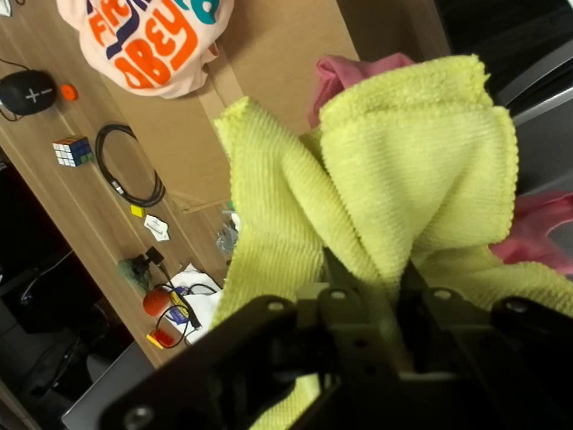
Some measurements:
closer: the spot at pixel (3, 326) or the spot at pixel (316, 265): the spot at pixel (316, 265)
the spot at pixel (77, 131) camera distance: 1.11 m
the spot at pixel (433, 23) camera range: 0.64 m
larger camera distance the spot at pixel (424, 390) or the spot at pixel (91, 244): the spot at pixel (91, 244)
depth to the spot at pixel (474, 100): 0.14 m
